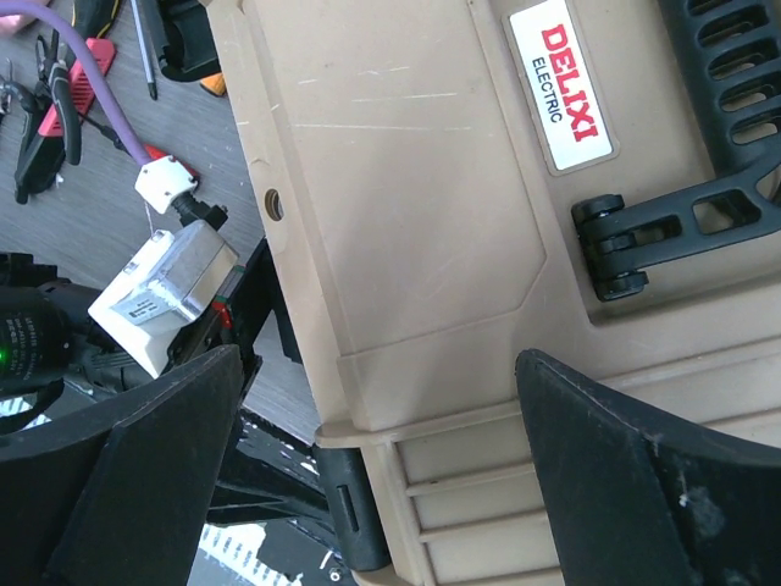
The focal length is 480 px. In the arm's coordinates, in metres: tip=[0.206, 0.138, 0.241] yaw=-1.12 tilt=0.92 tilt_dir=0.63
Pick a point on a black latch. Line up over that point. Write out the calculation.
Black latch: at (354, 513)
Going straight down, the gripper lands at: (386, 352)
Offset right in the picture ~ -0.018 m
Offset up in the picture ~ -0.065 m
Picture right, in the arm's axes = (cos(yaw), sin(yaw)) = (cos(-1.12), sin(-1.12)) = (0.436, -0.900)
Picture up, in the arm's axes = (-sin(yaw), cos(yaw)) = (0.900, 0.436)
Move = offset right * picture right + offset up * picture up = -0.018 * (0.436, -0.900) + (-0.065) * (0.900, 0.436) = (-0.066, -0.012) m
Goal = tip + move = (0.206, 0.138) + (-0.066, -0.012) = (0.140, 0.126) m
Distance to move = sqrt((-0.066)**2 + (-0.012)**2) = 0.067 m
Lined up before moving (within 0.02 m)? 0.067 >= 0.02, so no
